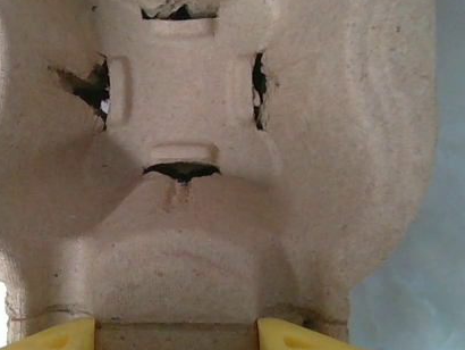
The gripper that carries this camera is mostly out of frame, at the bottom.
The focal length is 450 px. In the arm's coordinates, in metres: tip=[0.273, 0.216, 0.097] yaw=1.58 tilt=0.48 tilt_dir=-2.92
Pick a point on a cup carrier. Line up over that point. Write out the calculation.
Cup carrier: pixel (175, 123)
Going straight down, the gripper lands at: (177, 341)
Gap right in the image ≈ -0.004 m
Gap up in the image ≈ 0.050 m
Image right, in the arm's axes = (cos(yaw), sin(yaw)) = (cos(1.58), sin(1.58)) = (-0.009, 1.000)
Image up, in the arm's axes = (-sin(yaw), cos(yaw)) = (-1.000, -0.009)
Move = gap right × image right + gap up × image up = -0.004 × (-0.009, 1.000) + 0.050 × (-1.000, -0.009) = (-0.050, -0.004) m
New position = tip + move = (0.273, 0.216) + (-0.050, -0.004) = (0.223, 0.212) m
Length of the move = √((-0.050)² + (-0.004)²) = 0.050 m
Lined up already (within 0.02 m)? 0.050 ≥ 0.02, so no
